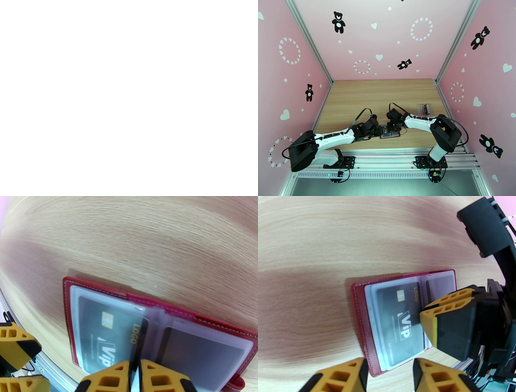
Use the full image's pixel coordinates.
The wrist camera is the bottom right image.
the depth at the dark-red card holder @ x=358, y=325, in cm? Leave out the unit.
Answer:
12.0
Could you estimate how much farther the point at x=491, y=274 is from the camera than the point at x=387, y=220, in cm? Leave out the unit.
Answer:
16.9
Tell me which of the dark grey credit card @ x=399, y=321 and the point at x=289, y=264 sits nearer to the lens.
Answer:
point at x=289, y=264
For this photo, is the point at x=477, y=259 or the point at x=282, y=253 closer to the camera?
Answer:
point at x=282, y=253
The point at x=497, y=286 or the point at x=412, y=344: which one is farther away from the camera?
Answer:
point at x=412, y=344
